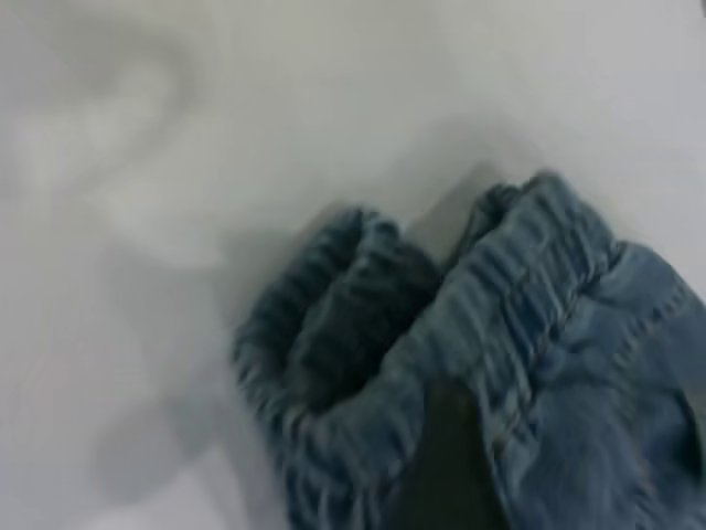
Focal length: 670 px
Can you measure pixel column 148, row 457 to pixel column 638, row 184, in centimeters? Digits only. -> 24.7
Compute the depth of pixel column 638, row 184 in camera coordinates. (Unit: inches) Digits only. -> 12.5
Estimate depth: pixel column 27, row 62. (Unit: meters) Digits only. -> 0.158
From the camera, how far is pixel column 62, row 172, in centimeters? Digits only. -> 16.4
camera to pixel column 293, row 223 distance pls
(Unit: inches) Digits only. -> 8.0
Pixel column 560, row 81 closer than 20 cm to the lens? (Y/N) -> N
